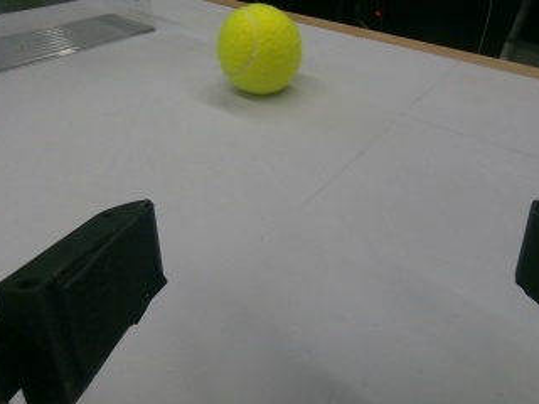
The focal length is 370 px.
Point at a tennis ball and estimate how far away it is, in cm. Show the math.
Position in the image: (260, 36)
Opposite edges: (218, 48), (300, 48)
Size in the image = 300 - 218 = 82 px
Real size: about 6.1 cm
Depth = focal length * real size / size in the image = 370 * 6.1 / 82 = 27.5 cm
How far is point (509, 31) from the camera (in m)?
1.354
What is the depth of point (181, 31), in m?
0.421
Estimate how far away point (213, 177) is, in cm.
21.6
